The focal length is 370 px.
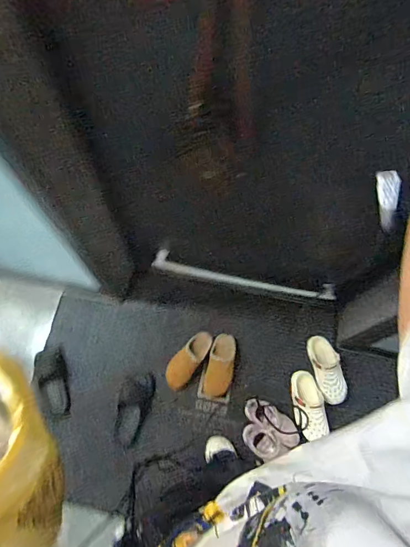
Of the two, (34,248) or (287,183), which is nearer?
(287,183)

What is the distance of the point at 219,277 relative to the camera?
62.75 inches

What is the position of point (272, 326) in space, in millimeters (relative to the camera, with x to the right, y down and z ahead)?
(280, 220, 1561)

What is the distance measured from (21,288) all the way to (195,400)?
911mm

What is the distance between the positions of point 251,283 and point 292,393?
46.6 centimetres

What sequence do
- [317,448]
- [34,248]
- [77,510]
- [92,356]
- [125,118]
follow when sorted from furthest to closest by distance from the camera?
1. [34,248]
2. [92,356]
3. [77,510]
4. [125,118]
5. [317,448]

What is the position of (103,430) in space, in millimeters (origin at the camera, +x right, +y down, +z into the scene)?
(-375, 577, 1379)

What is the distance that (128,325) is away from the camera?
153.5cm

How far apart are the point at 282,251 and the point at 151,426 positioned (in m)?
0.847

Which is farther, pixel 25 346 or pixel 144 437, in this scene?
pixel 25 346

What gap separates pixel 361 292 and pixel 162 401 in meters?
0.853

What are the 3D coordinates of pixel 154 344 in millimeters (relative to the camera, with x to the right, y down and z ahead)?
(-208, 295, 1559)

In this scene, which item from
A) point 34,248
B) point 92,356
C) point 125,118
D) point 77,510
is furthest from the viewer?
point 34,248

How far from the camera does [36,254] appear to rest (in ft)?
5.358

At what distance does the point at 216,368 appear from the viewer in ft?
4.720

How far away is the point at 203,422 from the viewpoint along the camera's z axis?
1412mm

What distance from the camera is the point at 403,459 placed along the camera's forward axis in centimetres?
31.7

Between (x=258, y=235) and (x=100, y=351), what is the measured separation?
0.783 metres

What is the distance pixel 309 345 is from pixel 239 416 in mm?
391

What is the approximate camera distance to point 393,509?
264 mm

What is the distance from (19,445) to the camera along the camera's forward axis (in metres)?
0.394

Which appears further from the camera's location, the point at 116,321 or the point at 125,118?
the point at 116,321

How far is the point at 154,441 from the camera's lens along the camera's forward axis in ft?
4.546
